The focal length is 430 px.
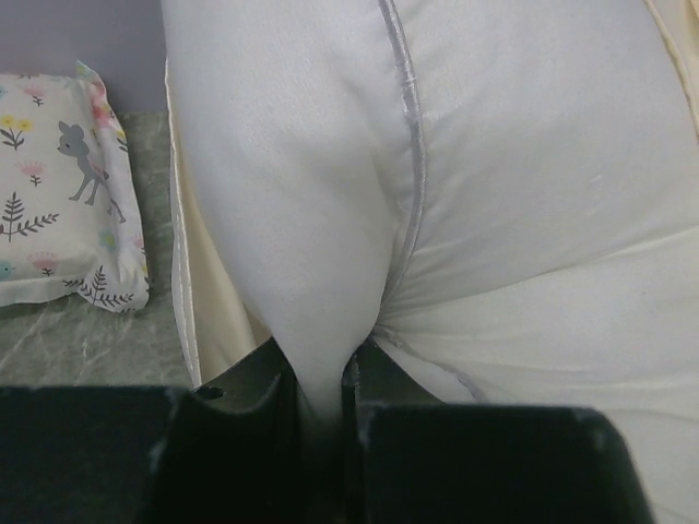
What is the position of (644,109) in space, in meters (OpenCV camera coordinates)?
(0.090, -0.047, 0.128)

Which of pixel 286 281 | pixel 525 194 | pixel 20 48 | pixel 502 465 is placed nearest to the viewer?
pixel 502 465

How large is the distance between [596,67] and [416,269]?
0.262ft

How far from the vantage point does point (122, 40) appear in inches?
20.01

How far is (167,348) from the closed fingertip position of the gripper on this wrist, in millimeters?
411

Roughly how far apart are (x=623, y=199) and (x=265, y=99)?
0.11 meters

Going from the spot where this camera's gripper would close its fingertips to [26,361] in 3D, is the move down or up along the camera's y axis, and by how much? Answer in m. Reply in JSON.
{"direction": "down", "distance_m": 0.086}

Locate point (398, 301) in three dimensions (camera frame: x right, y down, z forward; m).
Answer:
(0.014, 0.011, 0.123)

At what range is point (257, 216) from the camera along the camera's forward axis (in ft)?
0.30

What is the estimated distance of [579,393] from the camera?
0.13 m

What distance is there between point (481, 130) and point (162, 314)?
0.48 m

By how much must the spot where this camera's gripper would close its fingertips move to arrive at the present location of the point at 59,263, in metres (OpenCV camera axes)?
(-0.287, -0.019, 0.280)

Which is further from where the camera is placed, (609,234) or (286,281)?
(609,234)

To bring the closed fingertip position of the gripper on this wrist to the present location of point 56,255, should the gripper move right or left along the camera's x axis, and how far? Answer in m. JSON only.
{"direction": "left", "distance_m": 0.287}

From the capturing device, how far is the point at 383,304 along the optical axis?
4.83 inches

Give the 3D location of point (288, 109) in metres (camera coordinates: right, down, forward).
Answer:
(-0.013, -0.034, 0.094)

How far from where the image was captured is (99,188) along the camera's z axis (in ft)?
1.54

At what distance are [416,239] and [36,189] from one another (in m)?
0.47

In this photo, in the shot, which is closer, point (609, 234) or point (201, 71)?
point (201, 71)

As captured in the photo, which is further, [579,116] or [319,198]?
[579,116]

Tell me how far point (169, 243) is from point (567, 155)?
0.51 m

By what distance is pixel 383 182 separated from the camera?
106mm

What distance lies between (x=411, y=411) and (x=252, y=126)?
78mm

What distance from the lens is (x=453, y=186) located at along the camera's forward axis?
11.1cm

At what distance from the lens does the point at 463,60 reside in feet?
0.35

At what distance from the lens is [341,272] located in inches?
3.79

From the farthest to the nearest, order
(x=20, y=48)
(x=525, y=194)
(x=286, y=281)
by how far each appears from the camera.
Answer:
(x=20, y=48)
(x=525, y=194)
(x=286, y=281)
